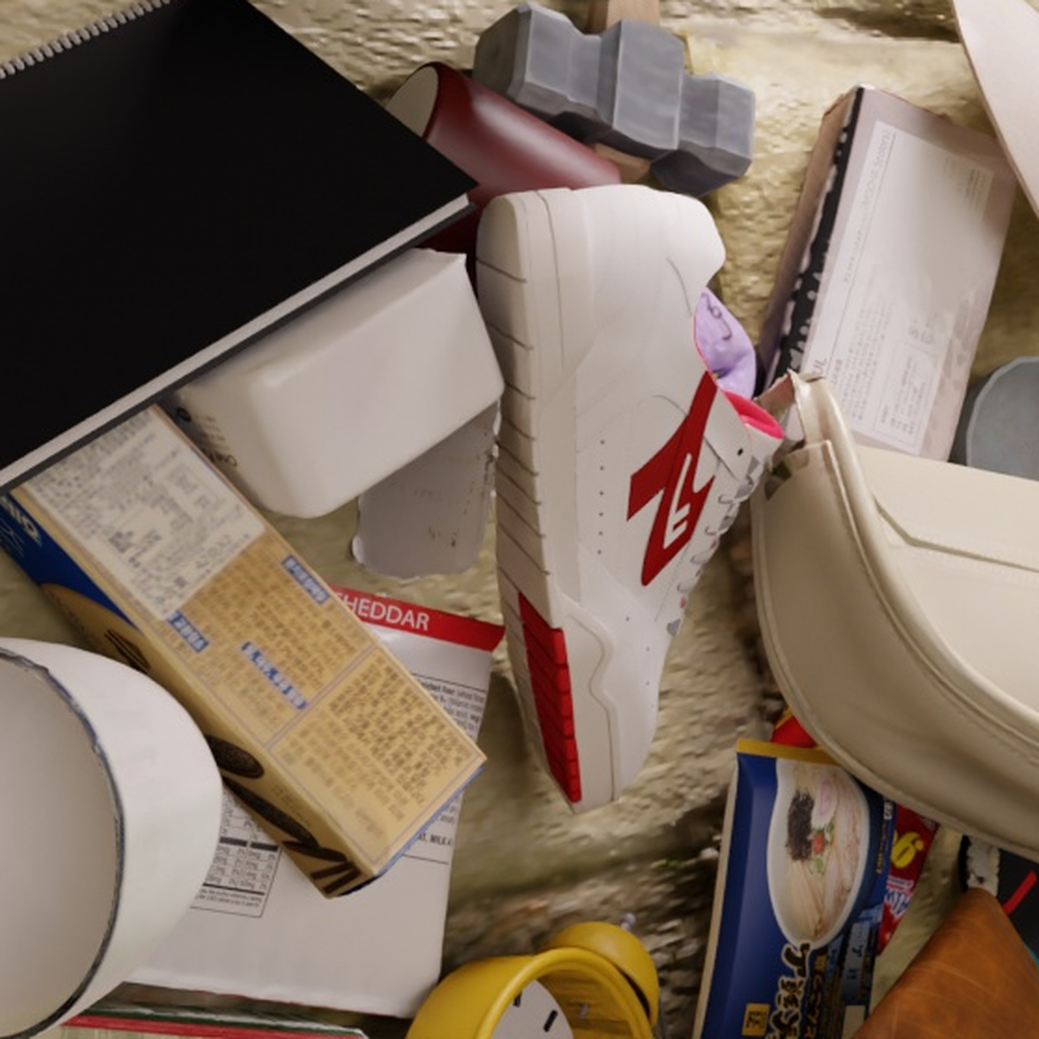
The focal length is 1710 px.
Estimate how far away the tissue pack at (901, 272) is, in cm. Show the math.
Edges: (950, 120), (858, 439)
Physical size ≈ 15.2 cm
Size in pixels = √((950 - 858)² + (439 - 120)²) = 332 px
Depth = focal length · physical size / size in pixels = 1710 · 15.2 / 332 = 78.3 cm
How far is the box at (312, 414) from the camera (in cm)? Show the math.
Edges: (163, 403), (498, 403)
Physical size ≈ 11.9 cm
Size in pixels = 498 - 163 = 335 px
Depth = focal length · physical size / size in pixels = 1710 · 11.9 / 335 = 60.7 cm
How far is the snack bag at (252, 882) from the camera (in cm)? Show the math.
Edges: (356, 592), (279, 1004)
Physical size ≈ 14.8 cm
Size in pixels = √((356 - 279)² + (1004 - 592)²) = 419 px
Depth = focal length · physical size / size in pixels = 1710 · 14.8 / 419 = 60.4 cm
